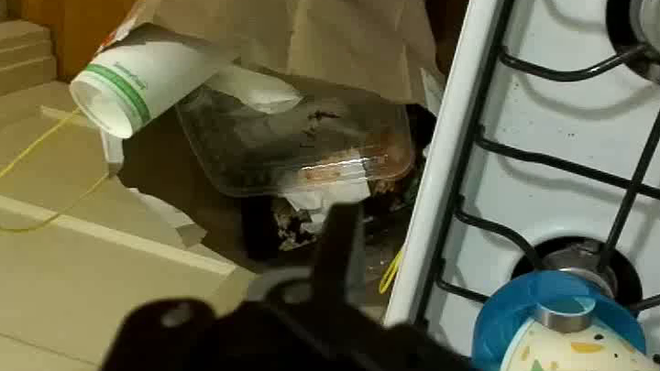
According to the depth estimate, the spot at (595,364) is 39.4 centimetres from the camera.
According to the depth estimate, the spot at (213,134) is 73.5 centimetres from the camera.
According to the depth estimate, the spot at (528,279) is 45.1 centimetres from the camera.
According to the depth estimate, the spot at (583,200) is 48.3 centimetres from the camera.
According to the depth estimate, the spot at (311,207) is 73.4 centimetres from the camera.
